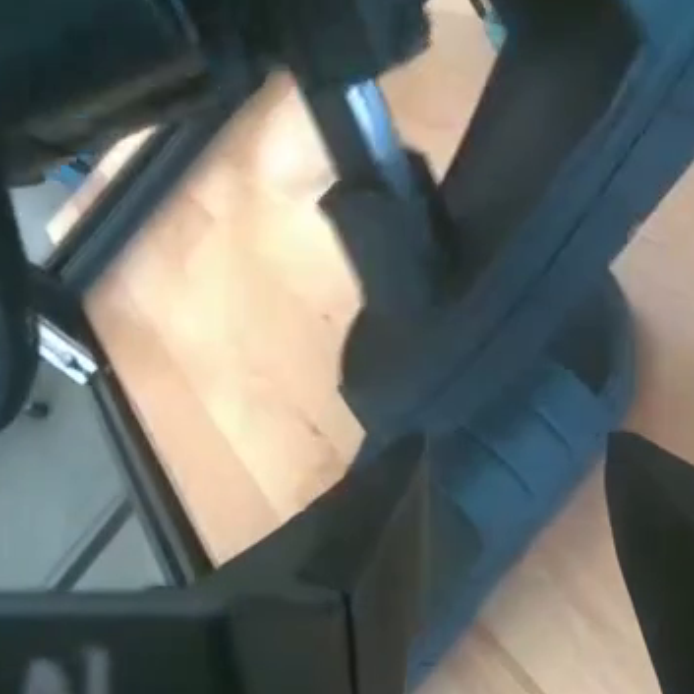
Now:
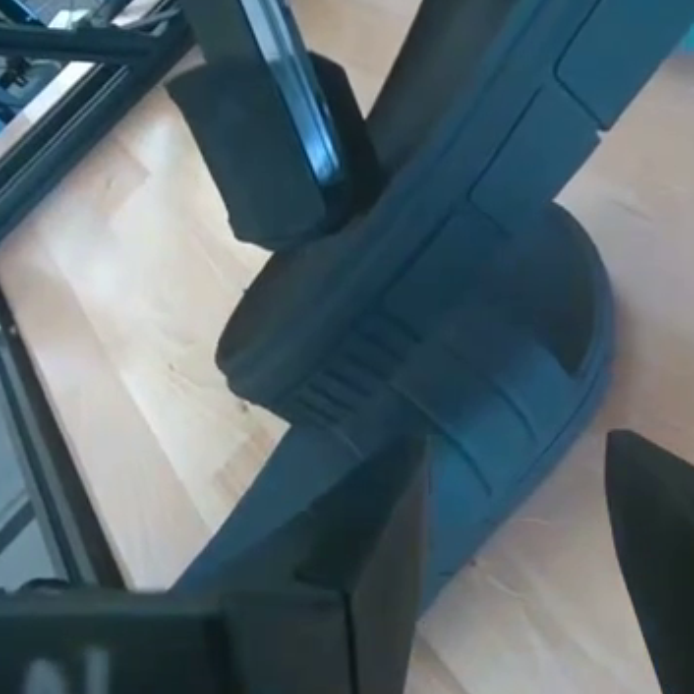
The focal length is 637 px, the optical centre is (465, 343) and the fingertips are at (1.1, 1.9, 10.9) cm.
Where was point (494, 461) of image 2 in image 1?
[536, 472]
